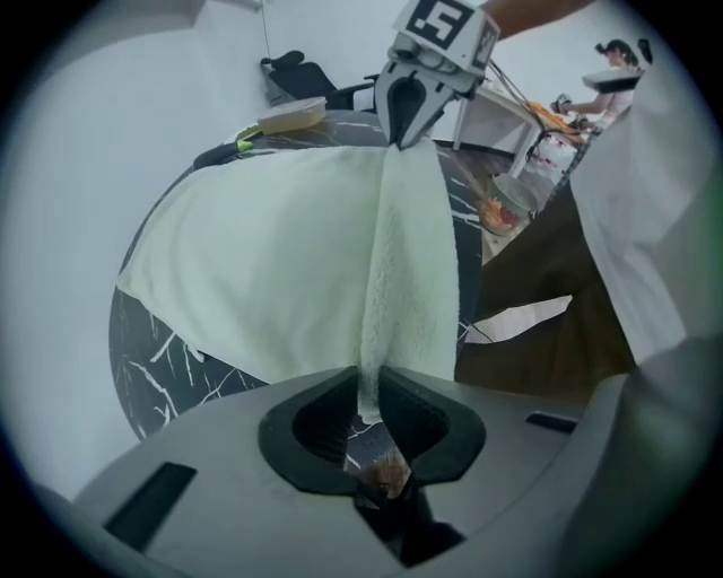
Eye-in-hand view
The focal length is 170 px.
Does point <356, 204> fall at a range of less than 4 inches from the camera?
no

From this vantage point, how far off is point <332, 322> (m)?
0.123 metres

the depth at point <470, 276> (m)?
0.138 metres

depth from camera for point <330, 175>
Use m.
0.189 metres

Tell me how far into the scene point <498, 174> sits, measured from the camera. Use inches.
32.5 inches

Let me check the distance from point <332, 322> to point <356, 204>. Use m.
0.120 metres

